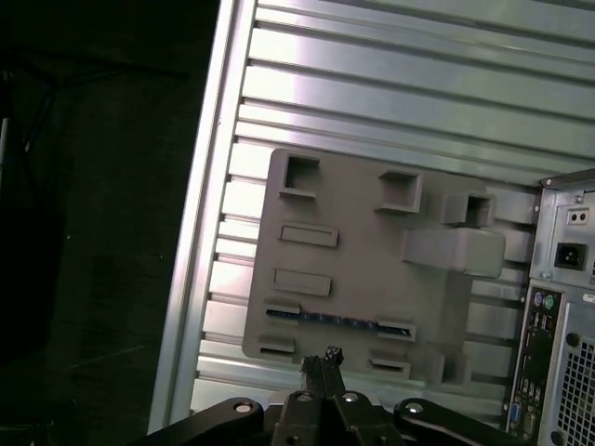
Prompt: Compute the depth of the point at column 439, row 327 in camera coordinates. Give it in centimeters. Reply in plain English.
Response: The image puts the point at column 439, row 327 at a depth of 36.5 cm.

Prompt: Is the point at column 17, row 141 at a shallower depth than the point at column 357, row 430?
Response: Nope.

Prompt: The point at column 56, row 55 farther than the point at column 588, row 290 by, in centimeters? Reply in plain English.
Response: With the point at column 588, row 290 set to zero depth, the point at column 56, row 55 sits at 71.1 cm.

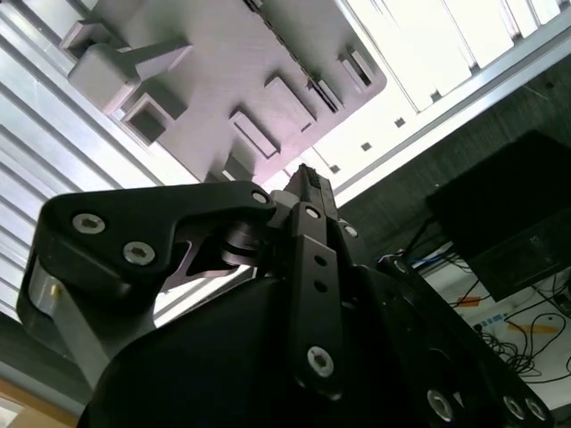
Prompt: Compute the depth of the point at column 123, row 230 in camera coordinates. Give it in centimeters. Reply in plain English.
Response: The image puts the point at column 123, row 230 at a depth of 7.9 cm.

Prompt: Is the point at column 484, row 165 at a shallower depth than the point at column 29, row 314?
Response: Nope.

Prompt: The point at column 417, row 192 farther than the point at column 400, row 361 by, in centimeters? Reply in plain English.
Response: With the point at column 400, row 361 set to zero depth, the point at column 417, row 192 sits at 122.5 cm.

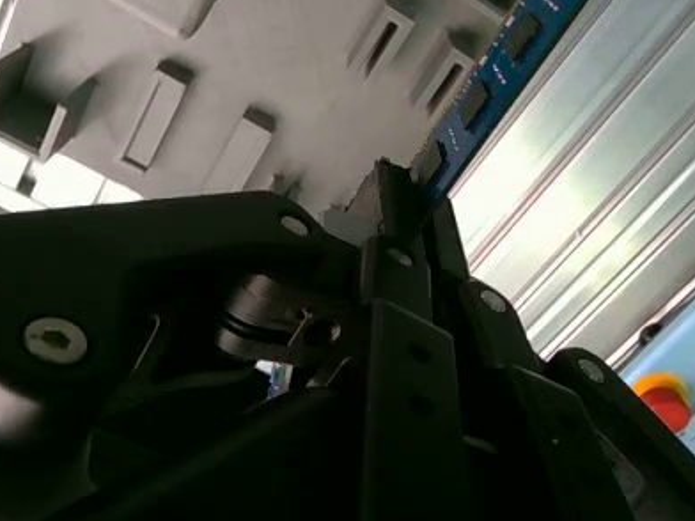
Prompt: Compute the depth of the point at column 577, row 217 in camera coordinates. Give it in centimeters. Reply in plain English.
Response: The image puts the point at column 577, row 217 at a depth of 39.1 cm.

Prompt: Is the point at column 18, row 224 at a shallower depth than the point at column 110, row 169?
Response: Yep.

Prompt: The point at column 321, row 16 farther than the point at column 135, row 245 by, in centimeters? Reply in plain English.
Response: With the point at column 135, row 245 set to zero depth, the point at column 321, row 16 sits at 23.9 cm.

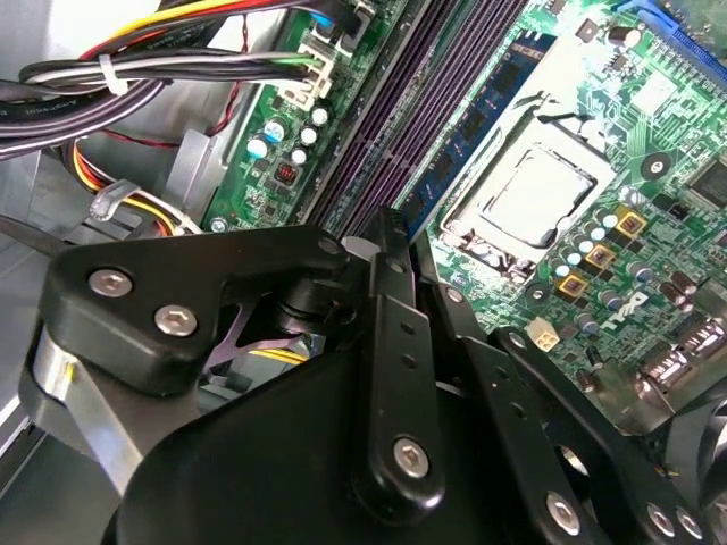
Prompt: Compute the depth of the point at column 378, row 234 in camera coordinates. Give it in centimeters. Reply in plain English.
Response: The image puts the point at column 378, row 234 at a depth of 14.9 cm.

Prompt: Is the point at column 514, row 169 at a shallower depth than the point at column 245, row 399?
Response: Nope.

Prompt: The point at column 250, row 165 farther than the point at column 454, row 182 by, in centimeters? Reply in plain English.
Response: With the point at column 454, row 182 set to zero depth, the point at column 250, row 165 sits at 4.0 cm.

